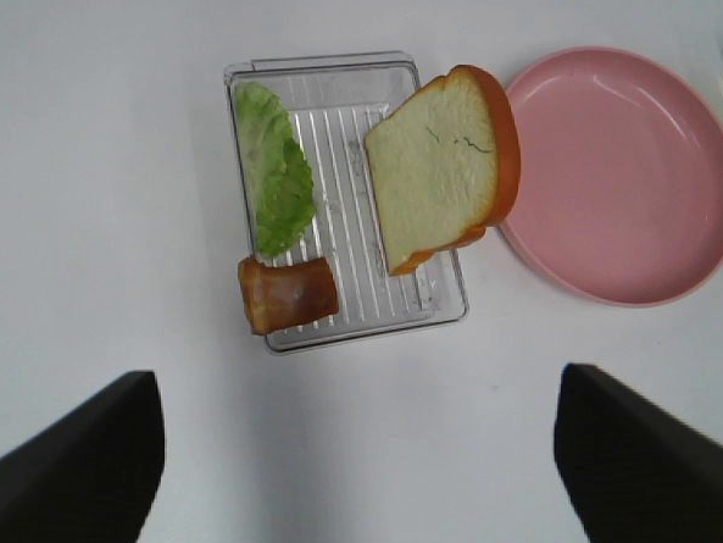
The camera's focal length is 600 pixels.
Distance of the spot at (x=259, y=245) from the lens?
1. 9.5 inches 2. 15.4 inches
2.
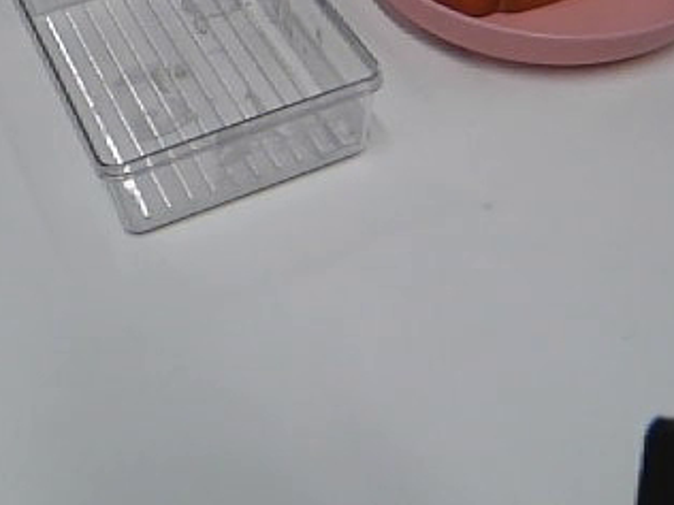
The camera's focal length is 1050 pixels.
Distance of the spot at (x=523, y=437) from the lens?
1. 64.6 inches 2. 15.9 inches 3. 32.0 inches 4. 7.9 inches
2.
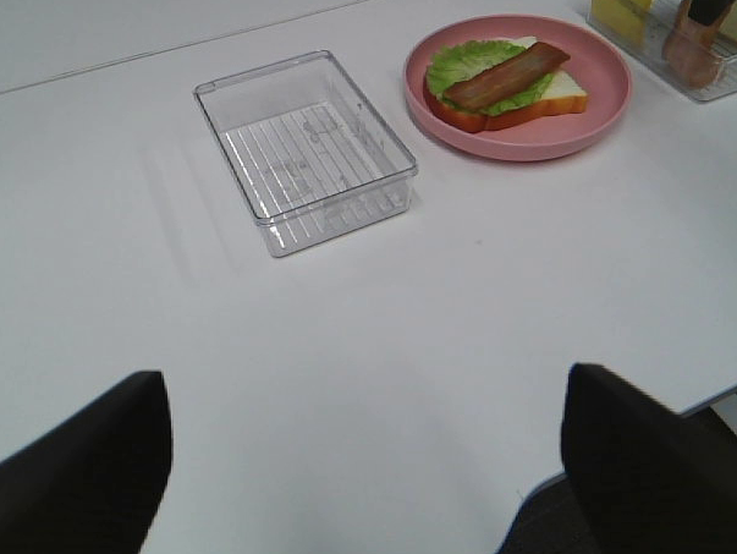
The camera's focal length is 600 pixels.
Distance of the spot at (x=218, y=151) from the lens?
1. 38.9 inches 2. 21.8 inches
2.
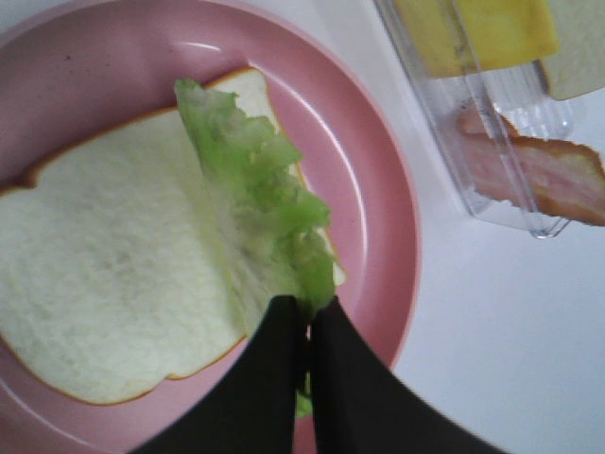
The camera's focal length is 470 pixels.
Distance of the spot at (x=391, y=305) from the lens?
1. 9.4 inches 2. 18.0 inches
1.
